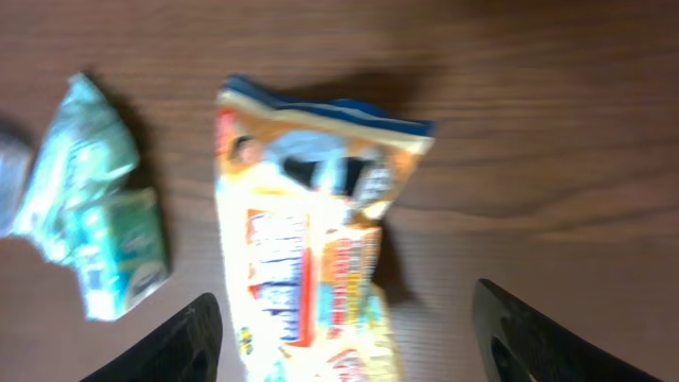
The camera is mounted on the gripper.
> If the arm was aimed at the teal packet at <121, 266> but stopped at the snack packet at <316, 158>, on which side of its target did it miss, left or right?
Right.
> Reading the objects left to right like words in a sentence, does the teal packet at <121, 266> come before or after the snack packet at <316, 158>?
Before.
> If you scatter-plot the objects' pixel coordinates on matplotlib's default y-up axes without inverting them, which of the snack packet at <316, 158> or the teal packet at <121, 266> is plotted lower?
The snack packet.
